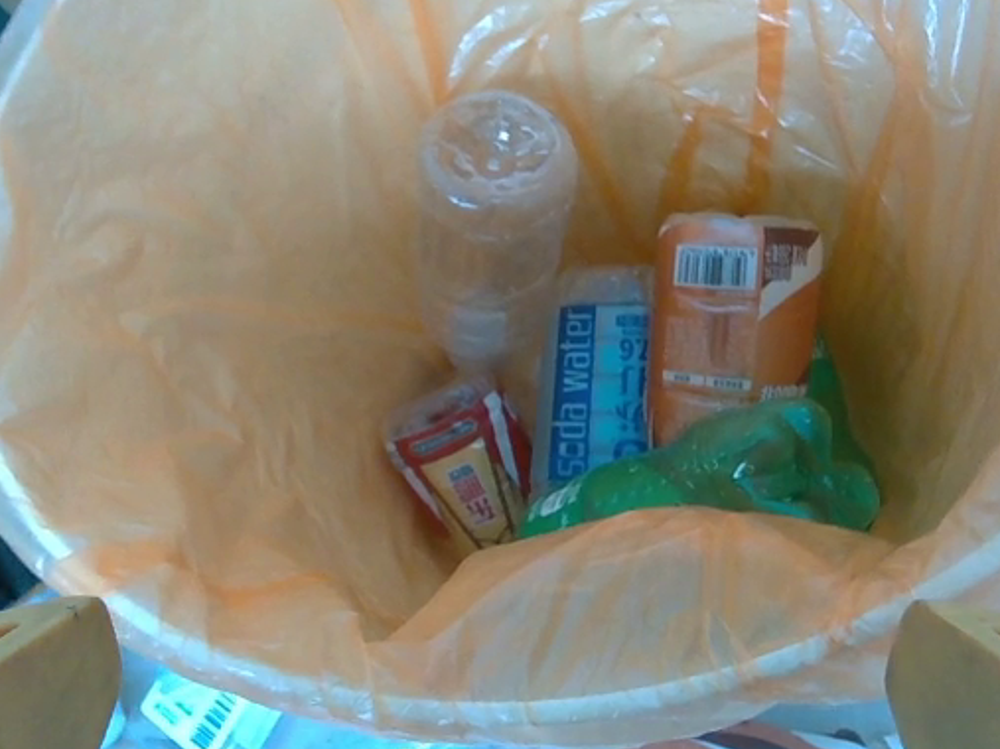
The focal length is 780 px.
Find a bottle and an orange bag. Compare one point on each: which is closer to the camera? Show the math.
Bottle: pixel (498, 154), depth ≈ 28.0 cm
Orange bag: pixel (182, 341), depth ≈ 23.8 cm
Compare the depths: 23.8 < 28.0
Closer: orange bag
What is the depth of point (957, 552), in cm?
9.8
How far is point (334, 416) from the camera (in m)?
0.32
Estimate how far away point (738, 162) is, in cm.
34.0
